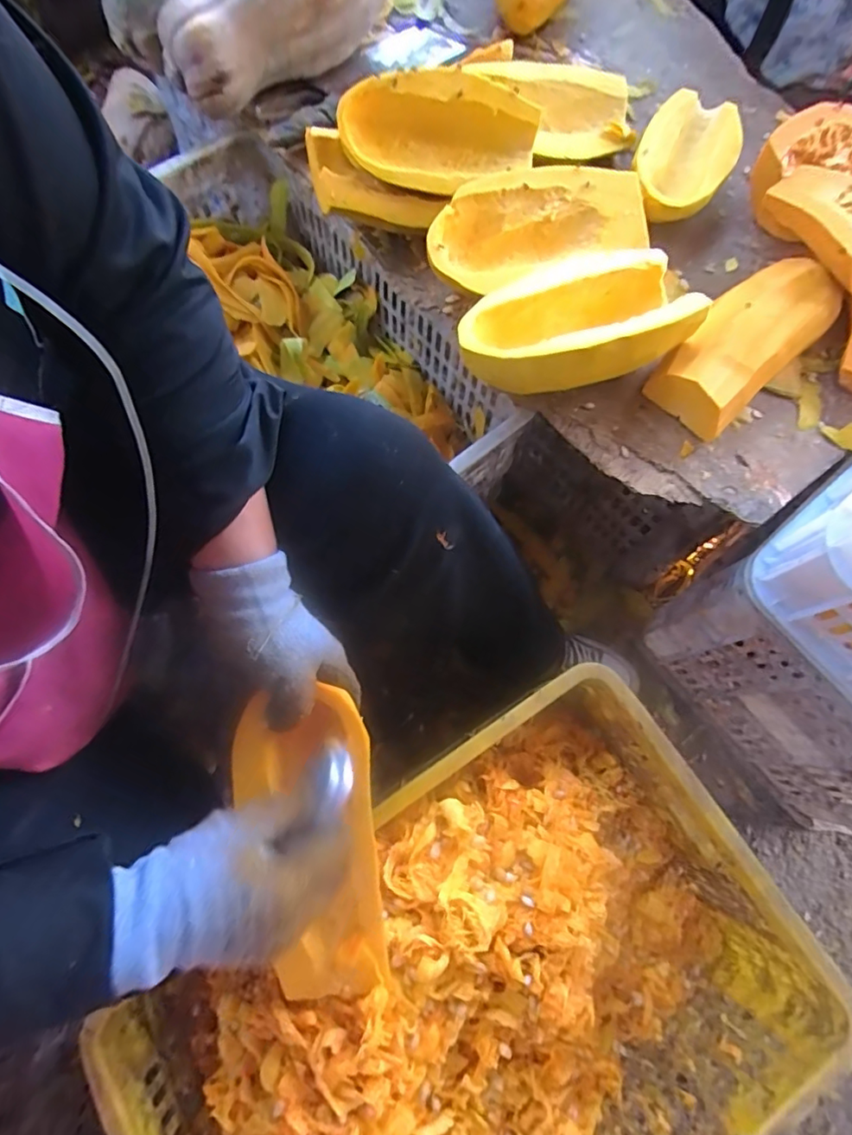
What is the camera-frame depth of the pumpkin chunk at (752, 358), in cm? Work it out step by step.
Edge pixels: (666, 413), (820, 264)
Physical size across the line of sight ~ 21.1 cm
Size in the image = sqrt((820 - 666)**2 + (413 - 264)**2) = 214 px
Focal length ~ 540 px
Distance from the camera = focal length * physical size / size in the image = 540 * 21.1 / 214 = 53.2 cm
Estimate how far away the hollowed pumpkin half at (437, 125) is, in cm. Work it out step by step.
Edge pixels: (336, 126), (538, 126)
Physical size across the line of sight ~ 19.9 cm
Size in the image = 538 - 336 = 202 px
Distance from the camera = focal length * physical size / size in the image = 540 * 19.9 / 202 = 53.2 cm
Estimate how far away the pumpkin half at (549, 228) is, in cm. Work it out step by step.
Edge pixels: (427, 256), (641, 193)
Physical size across the line of sight ~ 22.6 cm
Size in the image = sqrt((641 - 427)**2 + (256 - 193)**2) = 223 px
Distance from the camera = focal length * physical size / size in the image = 540 * 22.6 / 223 = 54.7 cm
